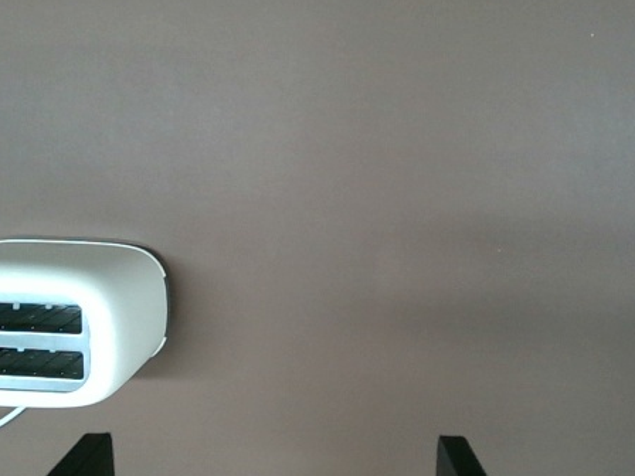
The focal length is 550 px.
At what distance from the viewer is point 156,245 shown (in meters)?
0.621

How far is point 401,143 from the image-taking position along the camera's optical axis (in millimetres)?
604

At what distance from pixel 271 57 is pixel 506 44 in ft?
0.820

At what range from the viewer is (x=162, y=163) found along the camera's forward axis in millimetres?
610

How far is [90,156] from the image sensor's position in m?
0.610

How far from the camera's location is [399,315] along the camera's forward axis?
2.056 feet

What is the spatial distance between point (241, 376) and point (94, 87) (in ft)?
1.194

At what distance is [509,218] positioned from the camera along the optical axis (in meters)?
0.612

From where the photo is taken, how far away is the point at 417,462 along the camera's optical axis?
64.8 cm

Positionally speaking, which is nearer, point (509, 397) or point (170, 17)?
point (170, 17)

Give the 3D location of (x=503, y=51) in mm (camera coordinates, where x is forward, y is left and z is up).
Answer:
(591, -197, 197)

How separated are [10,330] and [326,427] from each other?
35.8 centimetres

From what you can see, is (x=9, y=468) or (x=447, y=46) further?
(x=9, y=468)

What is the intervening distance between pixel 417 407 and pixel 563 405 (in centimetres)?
17.1

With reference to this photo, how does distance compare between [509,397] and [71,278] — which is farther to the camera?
[509,397]

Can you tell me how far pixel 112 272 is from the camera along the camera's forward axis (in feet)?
1.667

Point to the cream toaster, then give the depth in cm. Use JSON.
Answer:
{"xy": [23, 327], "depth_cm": 49.1}

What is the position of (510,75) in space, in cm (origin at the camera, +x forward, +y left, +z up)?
(59.4, -20.6, 17.2)
